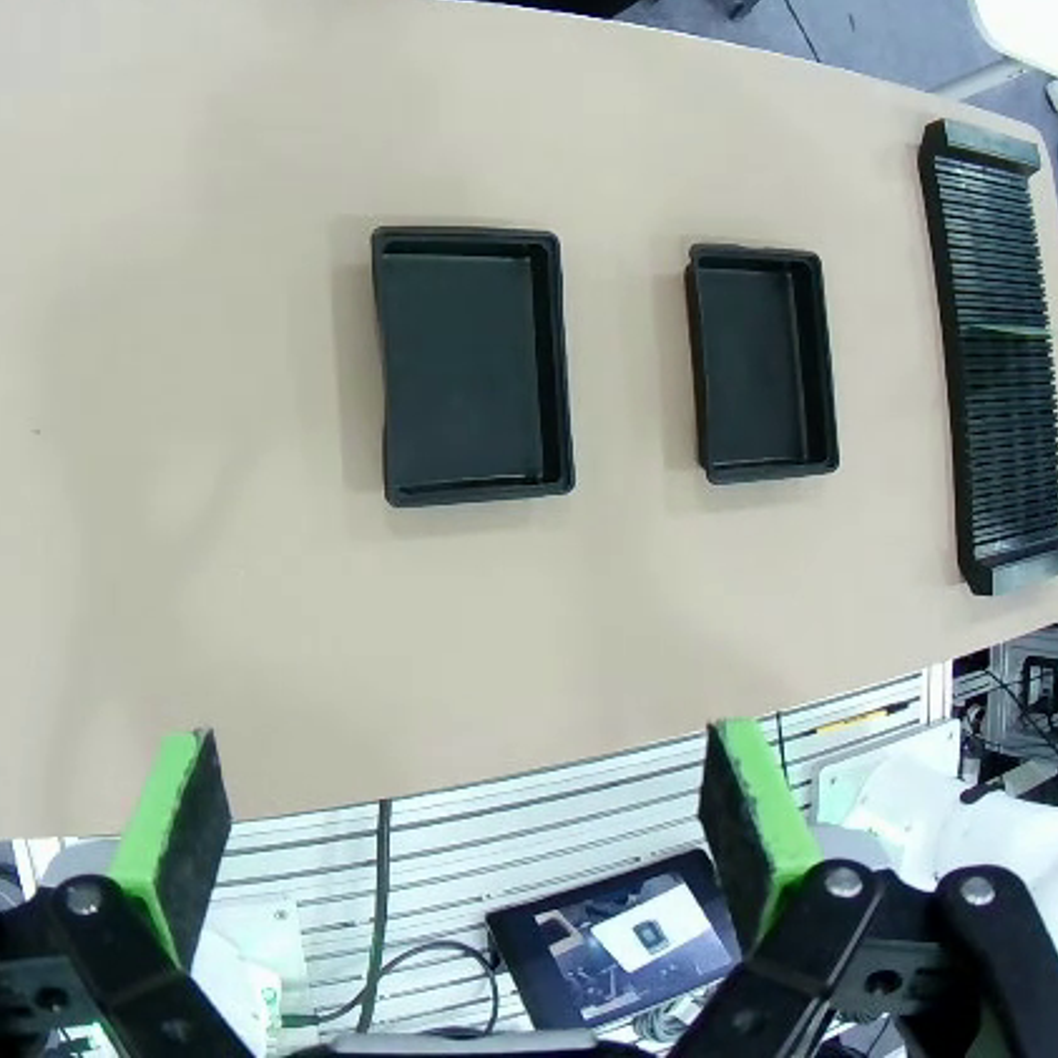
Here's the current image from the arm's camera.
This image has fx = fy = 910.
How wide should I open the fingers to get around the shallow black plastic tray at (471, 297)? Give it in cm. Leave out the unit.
13
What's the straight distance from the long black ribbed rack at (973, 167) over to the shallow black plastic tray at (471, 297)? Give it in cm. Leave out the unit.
60
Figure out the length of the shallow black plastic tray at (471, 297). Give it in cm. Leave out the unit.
19
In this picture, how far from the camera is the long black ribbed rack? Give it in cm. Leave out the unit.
82
